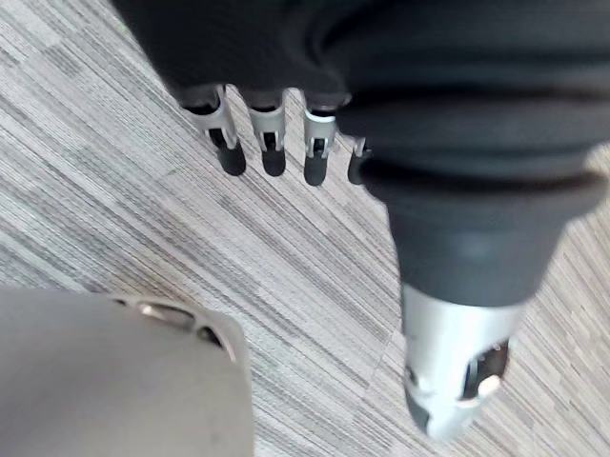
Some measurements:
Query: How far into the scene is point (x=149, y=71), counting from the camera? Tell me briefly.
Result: The estimated depth of point (x=149, y=71) from the camera is 568 mm.
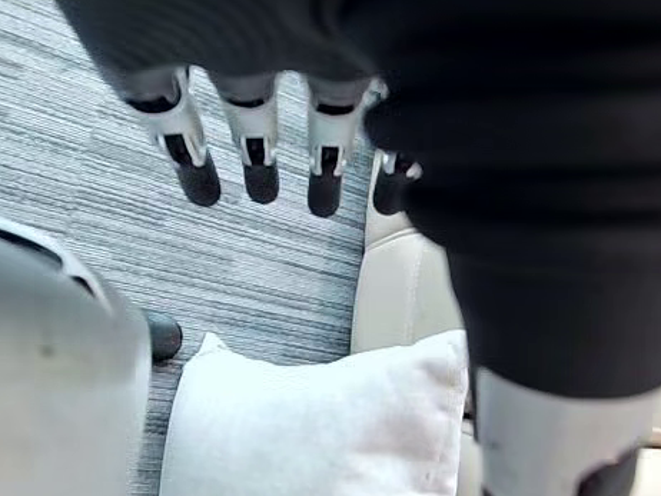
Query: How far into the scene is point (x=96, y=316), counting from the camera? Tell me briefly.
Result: The estimated depth of point (x=96, y=316) from the camera is 185 mm.
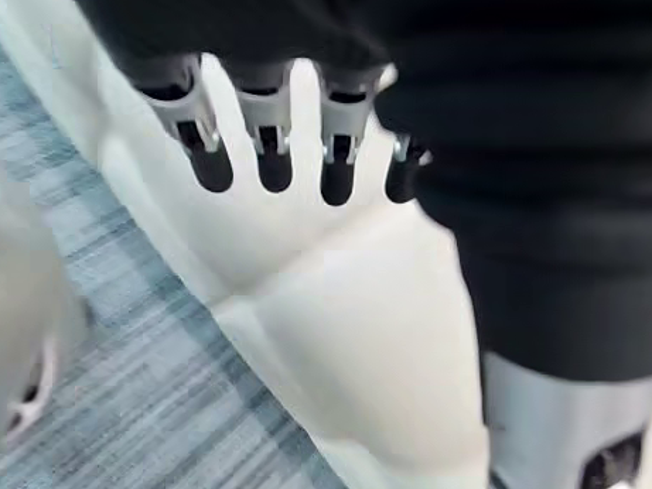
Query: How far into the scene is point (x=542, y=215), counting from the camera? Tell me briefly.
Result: The estimated depth of point (x=542, y=215) from the camera is 51 mm.
